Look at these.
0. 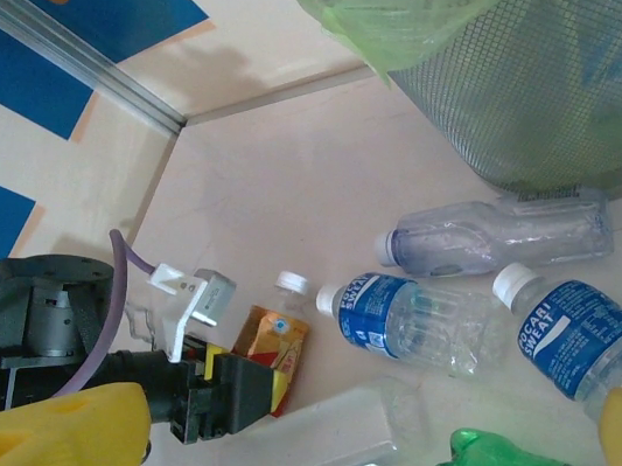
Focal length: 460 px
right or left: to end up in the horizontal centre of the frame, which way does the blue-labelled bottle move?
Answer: left
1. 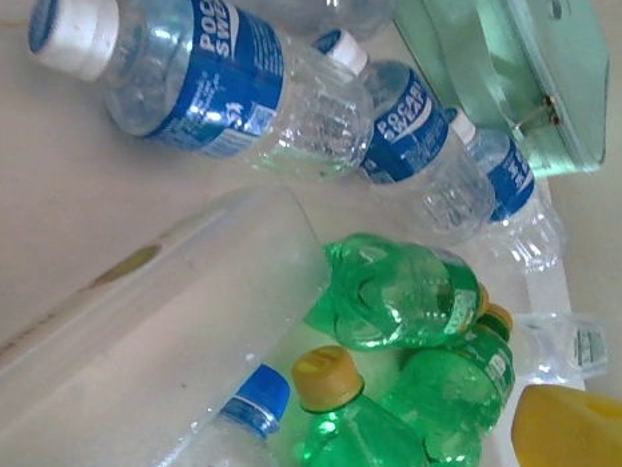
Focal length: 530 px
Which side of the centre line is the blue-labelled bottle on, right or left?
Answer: left
